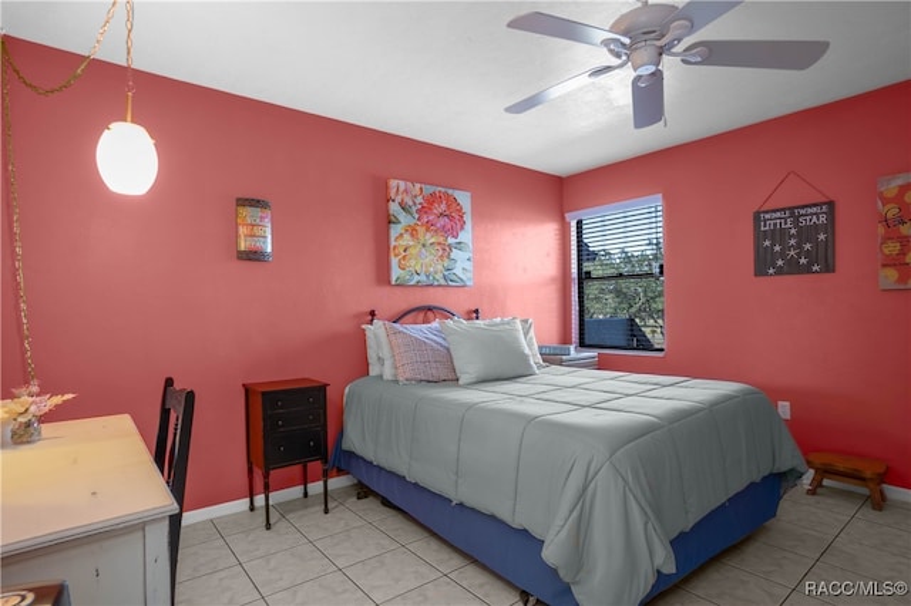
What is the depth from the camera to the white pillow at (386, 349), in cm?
317.8
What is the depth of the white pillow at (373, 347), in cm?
334.6
